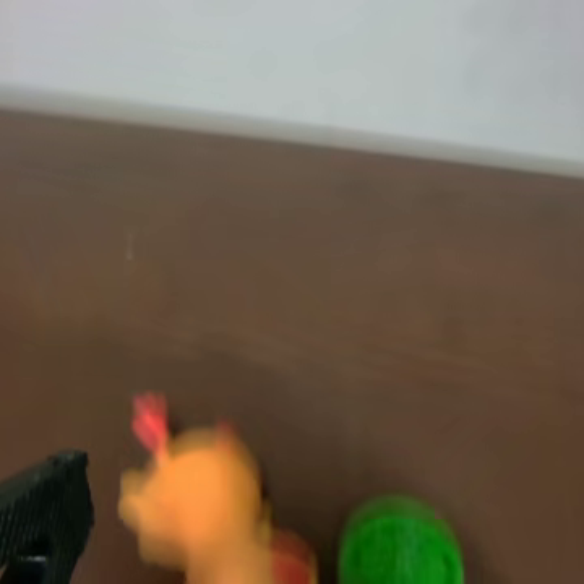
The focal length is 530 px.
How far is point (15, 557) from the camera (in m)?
0.080
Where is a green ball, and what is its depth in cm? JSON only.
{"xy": [401, 550], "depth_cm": 21.4}
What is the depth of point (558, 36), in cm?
50.8
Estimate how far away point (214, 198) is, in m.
0.462
